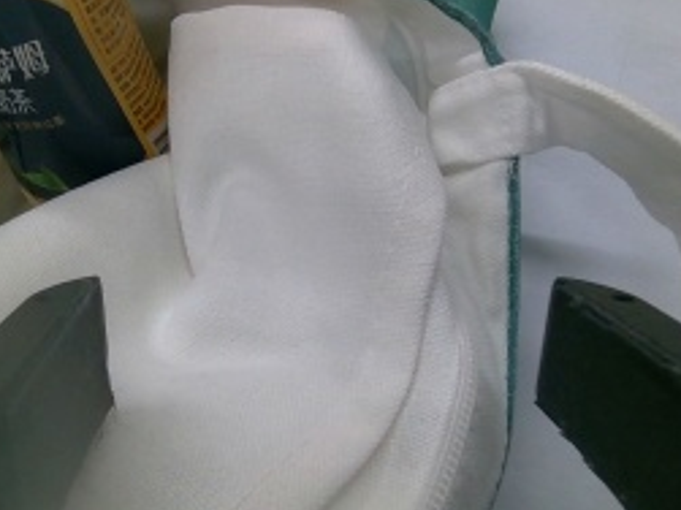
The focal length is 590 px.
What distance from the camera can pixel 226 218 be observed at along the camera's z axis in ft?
0.511

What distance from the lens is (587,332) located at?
89 millimetres

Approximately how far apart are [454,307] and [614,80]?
147mm

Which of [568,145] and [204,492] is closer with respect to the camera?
[204,492]

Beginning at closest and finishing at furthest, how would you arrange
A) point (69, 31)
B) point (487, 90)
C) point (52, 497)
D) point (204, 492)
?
point (52, 497) → point (204, 492) → point (69, 31) → point (487, 90)

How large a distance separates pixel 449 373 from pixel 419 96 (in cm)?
9.0

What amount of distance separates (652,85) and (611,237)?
0.228ft

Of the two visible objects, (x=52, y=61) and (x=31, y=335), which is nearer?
(x=31, y=335)

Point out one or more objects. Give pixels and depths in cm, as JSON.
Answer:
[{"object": "bag strap", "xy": [649, 193], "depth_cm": 15.3}]

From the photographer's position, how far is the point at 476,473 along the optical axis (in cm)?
11.6

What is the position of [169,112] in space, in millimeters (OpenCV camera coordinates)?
(-50, -41, 167)

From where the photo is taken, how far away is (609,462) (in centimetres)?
8.5

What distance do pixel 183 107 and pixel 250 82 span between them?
0.074 feet

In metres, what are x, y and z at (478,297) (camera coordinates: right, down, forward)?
(0.033, 0.010, 0.147)

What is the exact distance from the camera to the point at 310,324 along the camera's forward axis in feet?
0.433

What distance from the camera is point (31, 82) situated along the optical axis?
13.6 cm

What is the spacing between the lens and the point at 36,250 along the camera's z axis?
0.442 ft

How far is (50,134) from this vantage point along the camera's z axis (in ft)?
0.494
